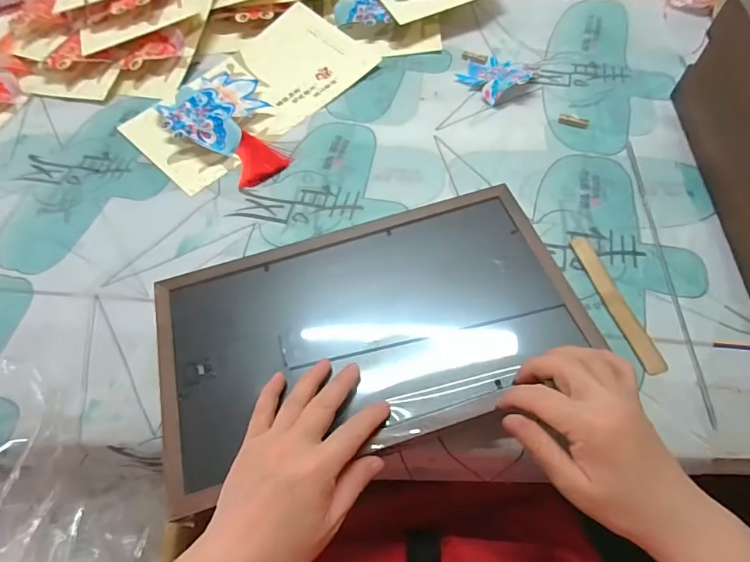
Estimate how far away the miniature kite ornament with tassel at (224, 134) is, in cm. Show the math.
Edges: (204, 80), (260, 184)
Physical span ~ 14.7 cm
Span in the image = sqrt((260 - 204)**2 + (184 - 80)**2) = 118 px
Focal length ~ 440 px
Depth = focal length * physical span / span in the image = 440 * 14.7 / 118 = 54.8 cm
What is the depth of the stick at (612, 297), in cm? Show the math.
Edges: (573, 237), (660, 373)
Physical span ~ 15.2 cm
Span in the image = sqrt((660 - 573)**2 + (373 - 237)**2) = 161 px
Depth = focal length * physical span / span in the image = 440 * 15.2 / 161 = 41.5 cm
